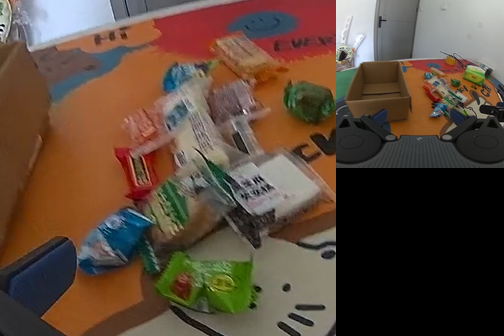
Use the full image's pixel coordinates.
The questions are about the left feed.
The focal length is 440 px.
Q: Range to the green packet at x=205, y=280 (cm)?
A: 24.7 cm
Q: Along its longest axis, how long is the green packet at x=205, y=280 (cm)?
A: 6.0 cm
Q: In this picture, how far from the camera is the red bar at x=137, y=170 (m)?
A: 0.349 m
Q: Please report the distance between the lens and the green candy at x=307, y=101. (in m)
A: 0.376 m
